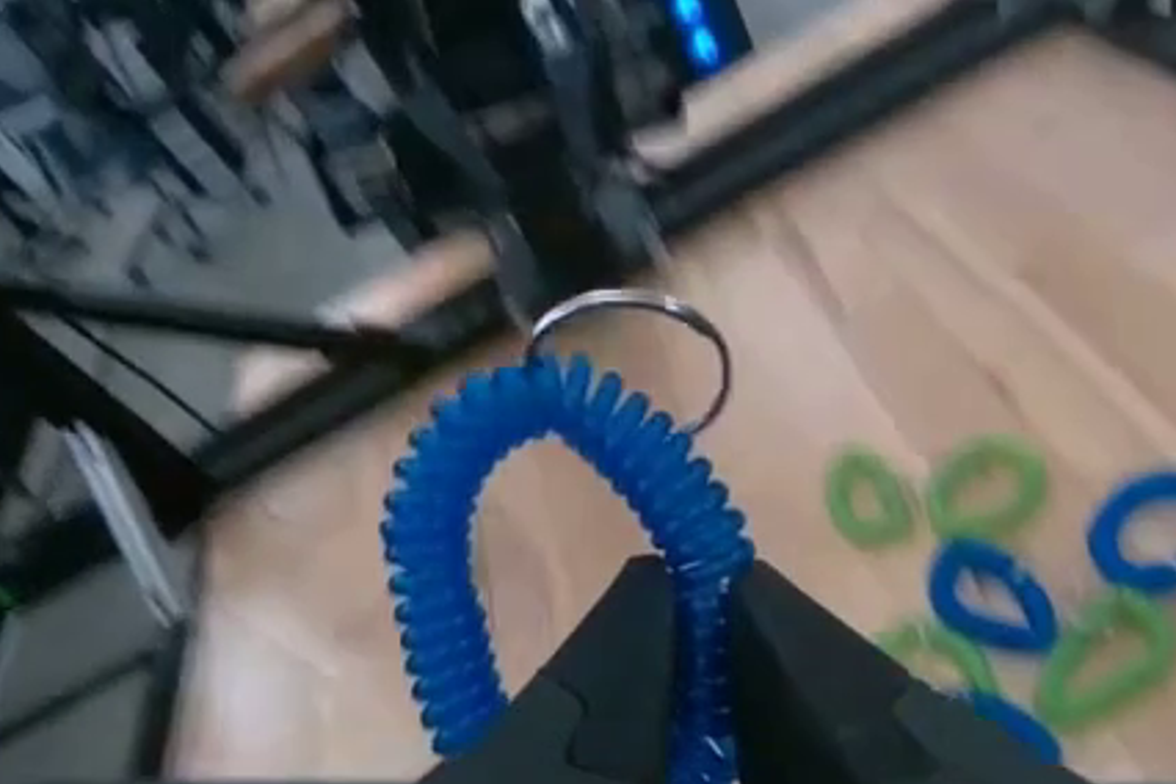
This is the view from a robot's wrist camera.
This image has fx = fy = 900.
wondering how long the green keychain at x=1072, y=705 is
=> About 2.5 inches
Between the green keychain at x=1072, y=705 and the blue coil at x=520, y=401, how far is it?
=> About 11.7 inches
